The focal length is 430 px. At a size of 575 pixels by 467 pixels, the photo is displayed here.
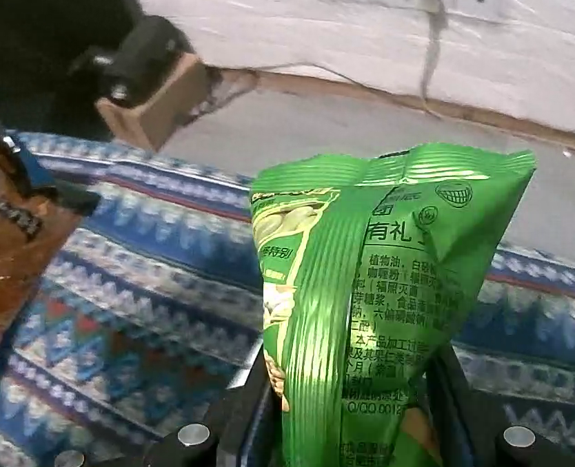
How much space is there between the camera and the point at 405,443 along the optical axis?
83 mm

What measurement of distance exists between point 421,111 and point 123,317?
0.760 m

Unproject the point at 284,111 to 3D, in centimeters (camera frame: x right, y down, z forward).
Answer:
(-1.2, -27.9, 95.5)

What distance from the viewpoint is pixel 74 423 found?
293 mm

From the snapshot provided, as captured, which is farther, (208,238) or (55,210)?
(208,238)

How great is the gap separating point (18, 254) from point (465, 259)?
0.594 feet

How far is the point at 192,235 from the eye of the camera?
353 millimetres

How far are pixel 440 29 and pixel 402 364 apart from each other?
2.549 ft

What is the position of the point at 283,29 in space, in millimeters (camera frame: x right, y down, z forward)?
(-23, -443, 854)

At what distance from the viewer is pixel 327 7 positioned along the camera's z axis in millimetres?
760

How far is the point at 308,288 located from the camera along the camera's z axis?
0.088 meters

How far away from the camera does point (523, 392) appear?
0.805 feet

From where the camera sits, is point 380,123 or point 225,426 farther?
point 380,123

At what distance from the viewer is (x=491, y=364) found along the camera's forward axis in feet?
0.853

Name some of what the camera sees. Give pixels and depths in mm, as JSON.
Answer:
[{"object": "green snack bag", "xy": [374, 328], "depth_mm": 82}]

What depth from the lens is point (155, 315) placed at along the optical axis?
0.331 metres

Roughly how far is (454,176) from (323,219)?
0.109 feet
